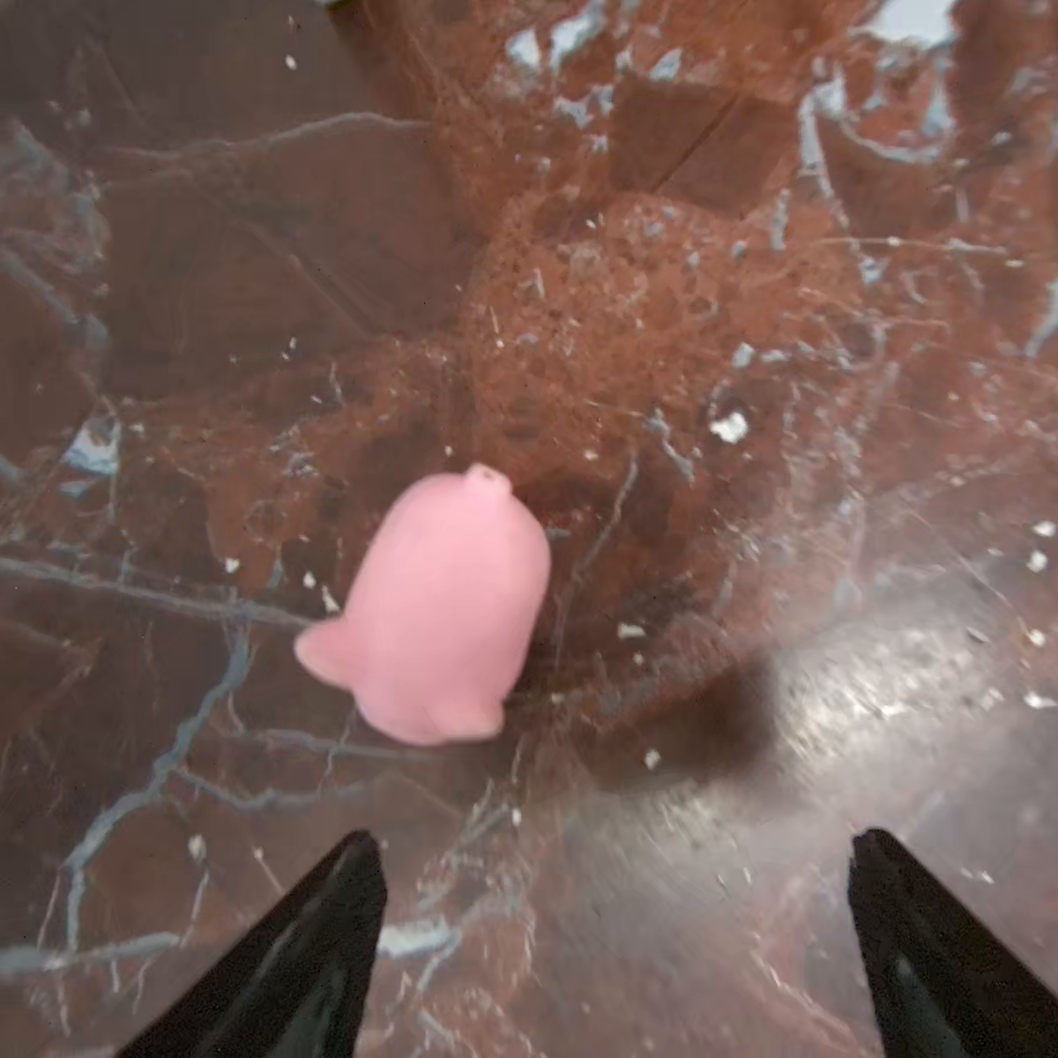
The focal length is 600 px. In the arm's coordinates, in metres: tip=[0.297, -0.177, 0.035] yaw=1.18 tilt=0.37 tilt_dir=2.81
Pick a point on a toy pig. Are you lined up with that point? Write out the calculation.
Toy pig: pixel (423, 648)
Where the gripper would land: (615, 774)
Gap right in the picture: about -0.030 m
Gap up in the picture: about 0.033 m
Picture right, in the arm's axes = (cos(yaw), sin(yaw)) = (cos(1.18), sin(1.18)) = (0.381, 0.925)
Picture up, in the arm's axes = (-sin(yaw), cos(yaw)) = (-0.925, 0.381)
Move = gap right * picture right + gap up * picture up = -0.030 * (0.381, 0.925) + 0.033 * (-0.925, 0.381) = (-0.042, -0.015) m
Goal = tip + move = (0.297, -0.177) + (-0.042, -0.015) = (0.255, -0.192) m
Distance to move = sqrt((-0.042)^2 + (-0.015)^2) = 0.045 m
Lined up (within 0.02 m)? 0.045 >= 0.02, so no
